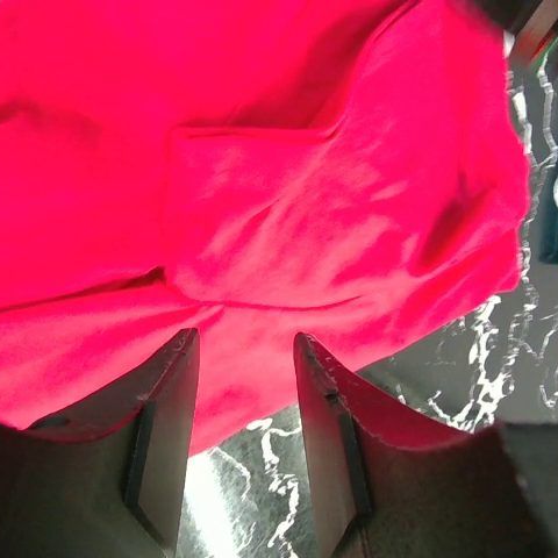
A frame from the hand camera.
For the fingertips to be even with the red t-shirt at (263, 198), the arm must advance 7 centimeters.
